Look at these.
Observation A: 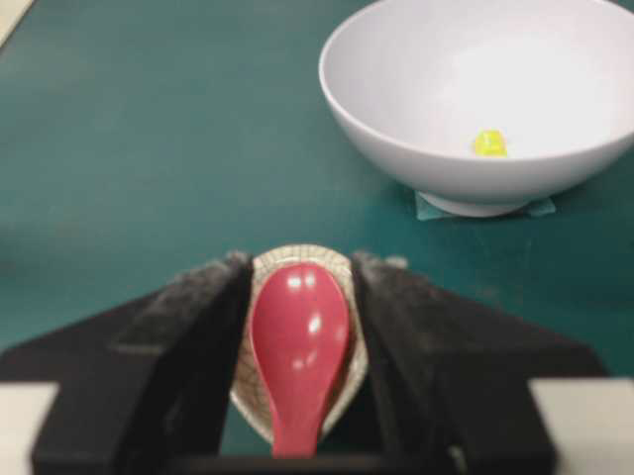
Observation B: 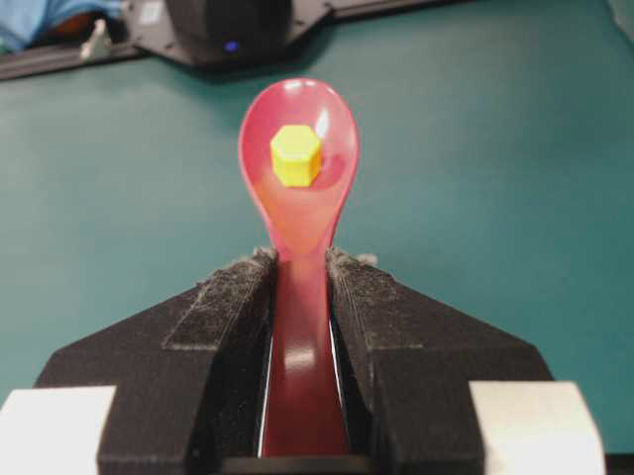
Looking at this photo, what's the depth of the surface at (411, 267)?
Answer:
About 17.4 inches
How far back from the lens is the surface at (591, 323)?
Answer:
About 15.7 inches
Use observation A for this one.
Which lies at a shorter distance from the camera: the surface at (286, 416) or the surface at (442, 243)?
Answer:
The surface at (286, 416)
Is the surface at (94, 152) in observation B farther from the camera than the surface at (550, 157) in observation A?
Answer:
Yep
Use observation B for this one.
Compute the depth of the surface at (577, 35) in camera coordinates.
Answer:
About 23.2 inches
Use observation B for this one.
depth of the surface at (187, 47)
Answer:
About 23.5 inches
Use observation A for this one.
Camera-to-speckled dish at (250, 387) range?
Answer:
About 9.0 inches
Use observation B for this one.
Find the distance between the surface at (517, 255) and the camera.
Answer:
About 17.3 inches
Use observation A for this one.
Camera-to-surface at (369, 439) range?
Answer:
About 9.1 inches
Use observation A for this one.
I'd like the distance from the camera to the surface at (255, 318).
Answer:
About 9.5 inches
